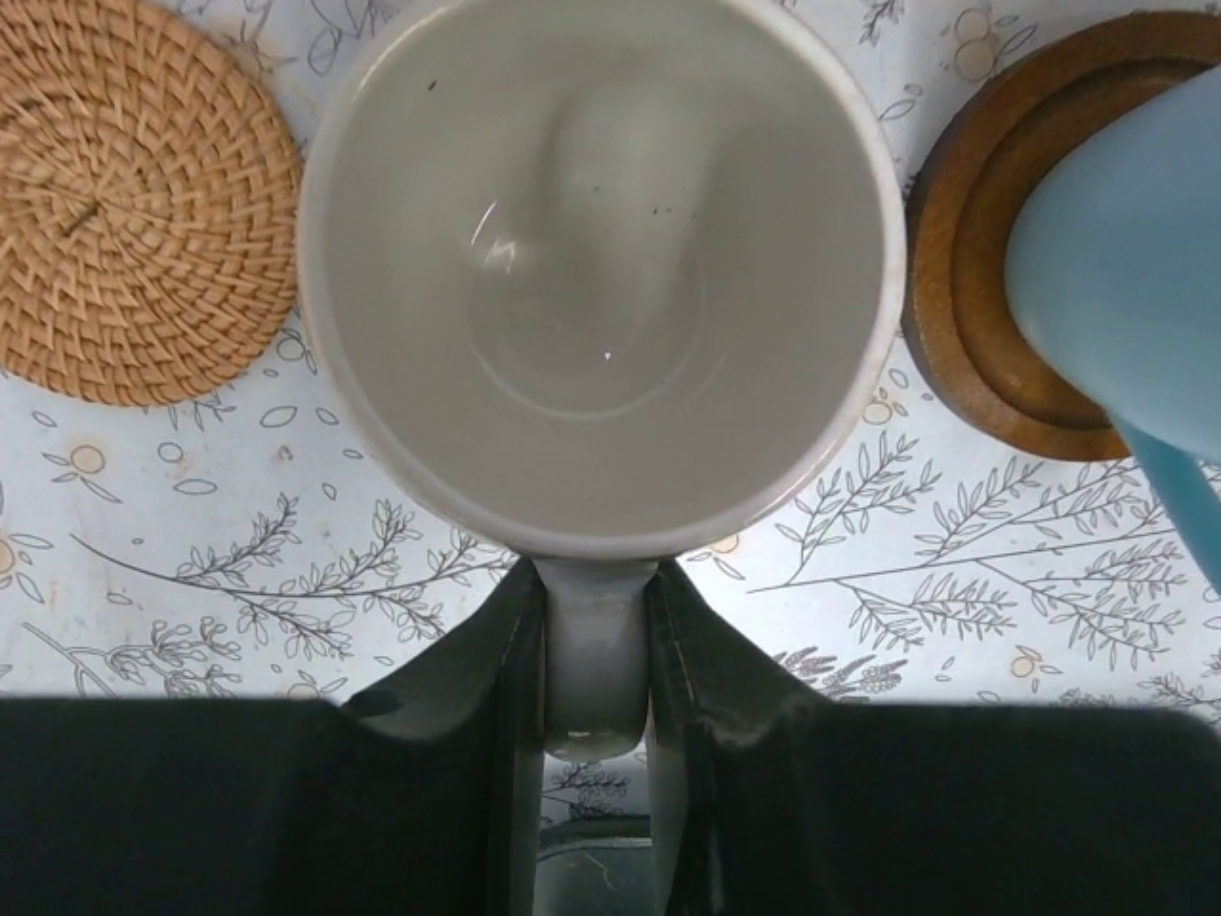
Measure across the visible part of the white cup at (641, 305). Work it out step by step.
Physical span ≈ 8.0 cm
Edges: (381, 460), (889, 159)
Apparent span = sqrt((889 - 381)^2 + (460 - 159)^2) = 590 px
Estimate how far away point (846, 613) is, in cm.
22.3
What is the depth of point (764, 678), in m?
0.083
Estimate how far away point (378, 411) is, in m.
0.100
